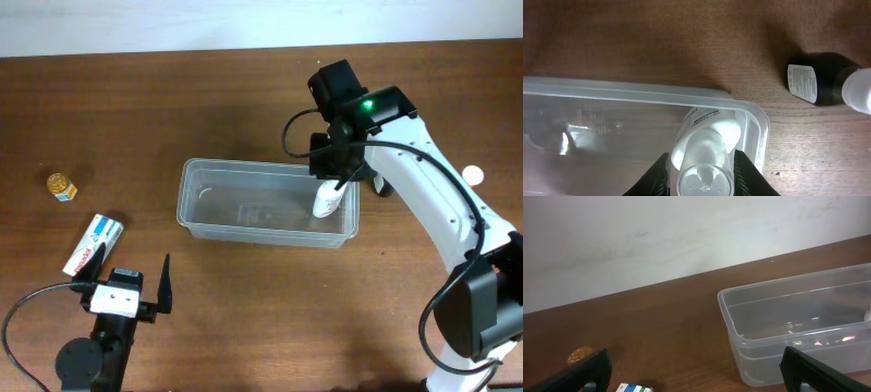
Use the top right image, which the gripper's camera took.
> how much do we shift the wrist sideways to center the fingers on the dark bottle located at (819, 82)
Right: 10.6cm.
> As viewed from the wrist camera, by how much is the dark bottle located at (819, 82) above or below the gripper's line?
Up: 2.1cm.
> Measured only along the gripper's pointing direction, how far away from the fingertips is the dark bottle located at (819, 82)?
7.1cm.
